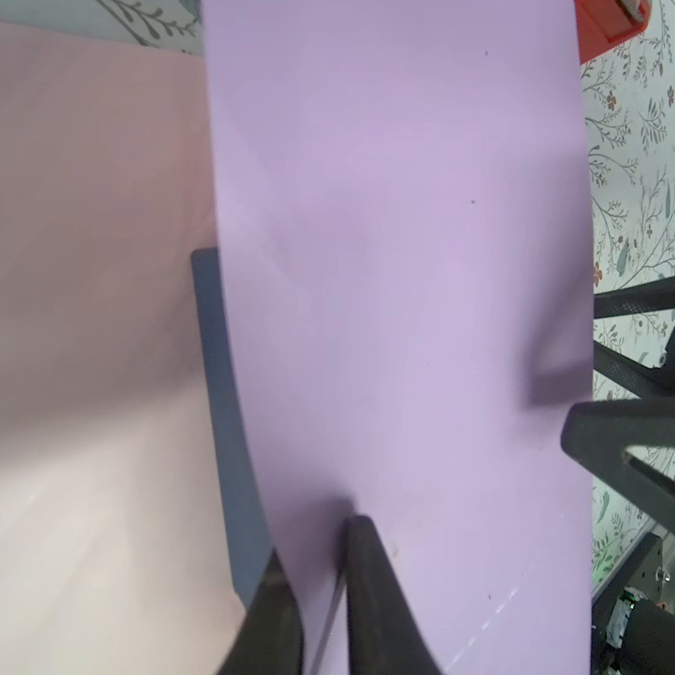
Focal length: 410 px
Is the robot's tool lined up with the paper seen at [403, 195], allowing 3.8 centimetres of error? no
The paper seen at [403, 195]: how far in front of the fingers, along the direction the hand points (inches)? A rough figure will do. 1
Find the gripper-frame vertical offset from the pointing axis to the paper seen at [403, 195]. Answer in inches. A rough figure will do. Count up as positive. 3
